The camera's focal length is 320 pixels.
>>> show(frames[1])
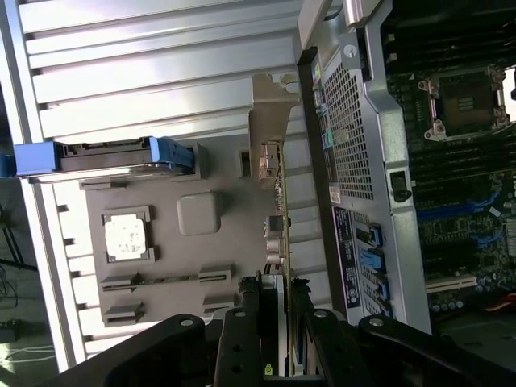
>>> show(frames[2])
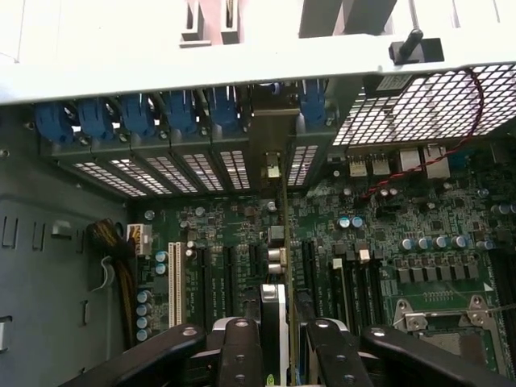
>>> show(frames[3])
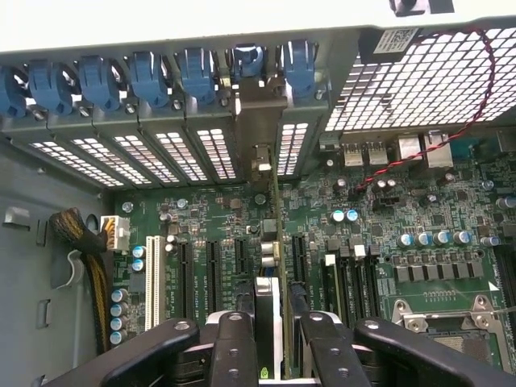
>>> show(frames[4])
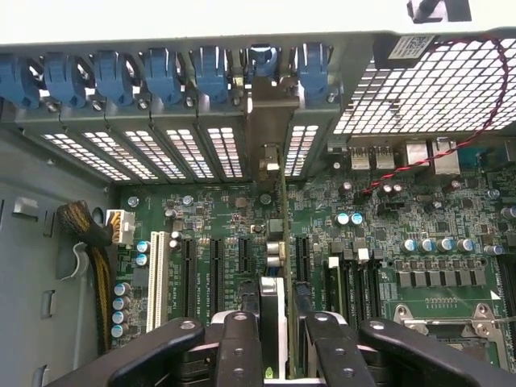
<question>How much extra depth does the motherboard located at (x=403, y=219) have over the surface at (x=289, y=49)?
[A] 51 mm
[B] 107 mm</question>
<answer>B</answer>
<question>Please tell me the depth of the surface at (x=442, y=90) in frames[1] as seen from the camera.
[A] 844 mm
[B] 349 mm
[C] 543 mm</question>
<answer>B</answer>
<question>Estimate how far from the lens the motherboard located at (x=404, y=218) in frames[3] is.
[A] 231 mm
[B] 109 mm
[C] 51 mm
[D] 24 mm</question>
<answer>A</answer>
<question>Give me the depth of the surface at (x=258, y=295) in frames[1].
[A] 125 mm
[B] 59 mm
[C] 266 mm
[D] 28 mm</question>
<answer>A</answer>
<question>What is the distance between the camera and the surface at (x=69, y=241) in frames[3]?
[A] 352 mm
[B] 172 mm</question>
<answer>B</answer>
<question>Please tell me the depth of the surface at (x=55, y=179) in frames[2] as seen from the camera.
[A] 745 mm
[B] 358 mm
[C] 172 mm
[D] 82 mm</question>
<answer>C</answer>
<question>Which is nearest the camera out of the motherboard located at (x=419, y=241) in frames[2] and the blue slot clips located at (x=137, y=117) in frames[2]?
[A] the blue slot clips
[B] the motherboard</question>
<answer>A</answer>
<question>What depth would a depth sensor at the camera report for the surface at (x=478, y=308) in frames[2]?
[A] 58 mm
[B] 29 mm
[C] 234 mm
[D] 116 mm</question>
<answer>C</answer>
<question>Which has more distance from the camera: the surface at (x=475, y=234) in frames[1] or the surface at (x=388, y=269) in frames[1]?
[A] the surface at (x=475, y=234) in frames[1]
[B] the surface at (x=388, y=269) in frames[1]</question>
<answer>A</answer>
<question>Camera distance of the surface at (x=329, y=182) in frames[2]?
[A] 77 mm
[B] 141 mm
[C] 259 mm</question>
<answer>C</answer>
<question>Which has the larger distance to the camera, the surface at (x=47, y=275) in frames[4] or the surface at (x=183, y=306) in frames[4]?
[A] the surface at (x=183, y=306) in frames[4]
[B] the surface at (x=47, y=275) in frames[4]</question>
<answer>A</answer>
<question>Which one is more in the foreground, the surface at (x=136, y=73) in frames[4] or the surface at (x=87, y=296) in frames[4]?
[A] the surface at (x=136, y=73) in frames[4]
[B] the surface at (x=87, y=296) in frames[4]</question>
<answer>A</answer>
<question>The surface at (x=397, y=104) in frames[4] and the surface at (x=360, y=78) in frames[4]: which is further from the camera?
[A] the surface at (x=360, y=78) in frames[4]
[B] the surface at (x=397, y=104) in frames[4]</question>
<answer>B</answer>
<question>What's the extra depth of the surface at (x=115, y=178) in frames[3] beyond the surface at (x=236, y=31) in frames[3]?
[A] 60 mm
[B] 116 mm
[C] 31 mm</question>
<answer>B</answer>
